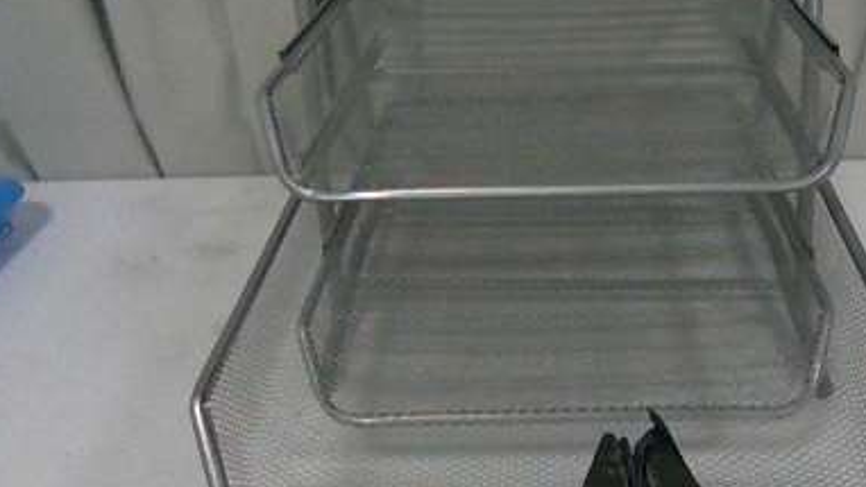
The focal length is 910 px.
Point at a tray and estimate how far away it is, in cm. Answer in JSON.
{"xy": [642, 66], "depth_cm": 69.2}
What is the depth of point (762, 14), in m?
0.611
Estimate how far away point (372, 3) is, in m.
0.657
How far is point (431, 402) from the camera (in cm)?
50.1
